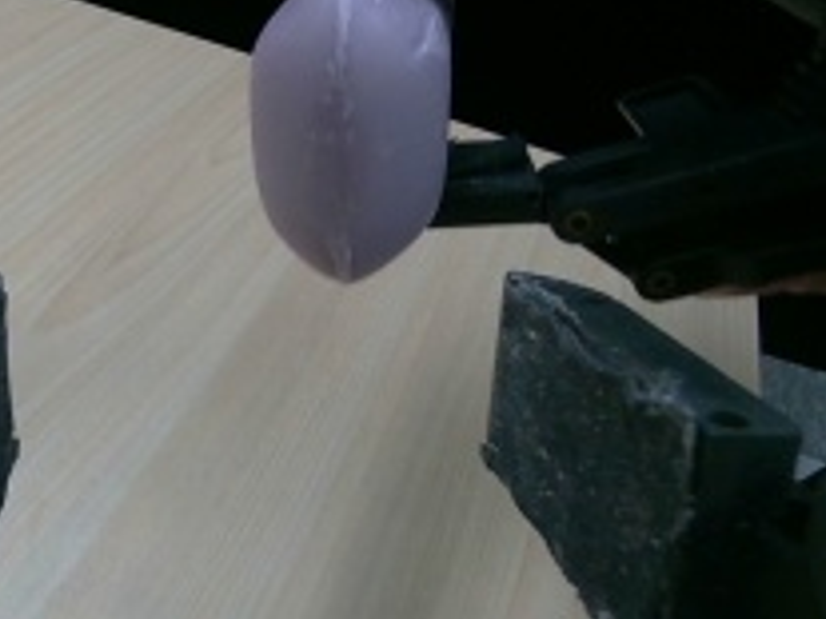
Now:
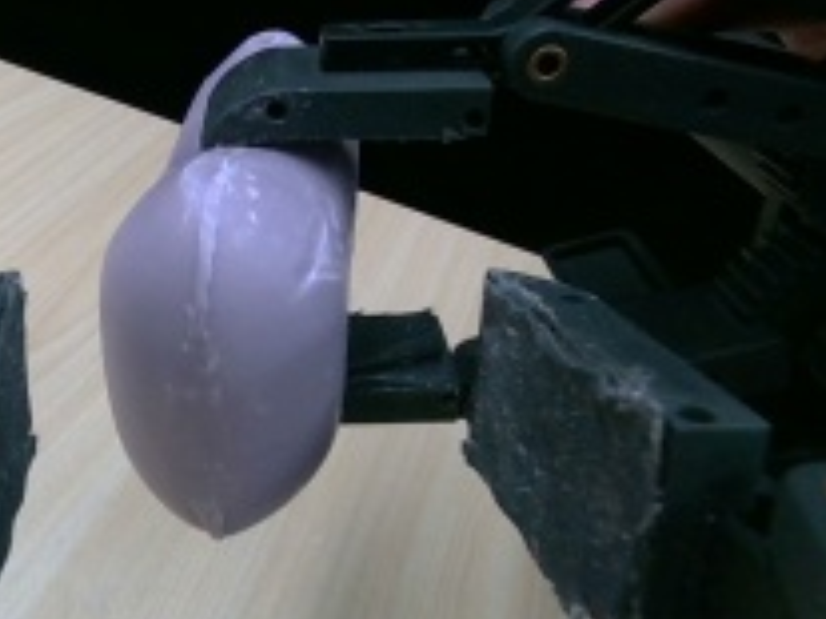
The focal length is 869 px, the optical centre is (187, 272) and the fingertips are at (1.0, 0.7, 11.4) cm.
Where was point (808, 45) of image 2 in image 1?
out of view
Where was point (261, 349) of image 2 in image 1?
[385, 99]
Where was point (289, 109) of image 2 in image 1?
out of view
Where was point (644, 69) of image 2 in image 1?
out of view
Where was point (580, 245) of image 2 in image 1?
[653, 91]
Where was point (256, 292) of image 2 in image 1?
[382, 51]
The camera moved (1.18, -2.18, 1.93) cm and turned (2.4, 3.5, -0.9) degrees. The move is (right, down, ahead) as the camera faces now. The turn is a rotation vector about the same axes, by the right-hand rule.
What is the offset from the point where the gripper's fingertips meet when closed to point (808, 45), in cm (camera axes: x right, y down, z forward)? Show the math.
Same point in image 1: out of view, so can't triangulate
Depth by eye ≈ 12.5 cm
Right of the camera = (x − centre x) × depth ÷ focal length = (808 − 187) × 12.5 ÷ 869 = 8.9 cm
Down from the camera = (y − centre y) × depth ÷ focal length = (45 − 272) × 12.5 ÷ 869 = -3.3 cm
From the fingertips = (right, down, depth) − fingertips = (8.9, -3.3, 12.5) − (1.0, 0.7, 11.4) = (7.9, -4.0, 1.1) cm
Is that point where the fingertips would close? no
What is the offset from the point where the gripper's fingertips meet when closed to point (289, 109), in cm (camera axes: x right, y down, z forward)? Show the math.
Same point in image 1: out of view, so can't triangulate
Depth by eye ≈ 12.0 cm
Right of the camera = (x − centre x) × depth ÷ focal length = (289 − 187) × 12.0 ÷ 869 = 1.4 cm
Down from the camera = (y − centre y) × depth ÷ focal length = (109 − 272) × 12.0 ÷ 869 = -2.3 cm
From the fingertips = (right, down, depth) − fingertips = (1.4, -2.3, 12.0) − (1.0, 0.7, 11.4) = (0.4, -3.0, 0.6) cm
Is that point where the fingertips would close? no
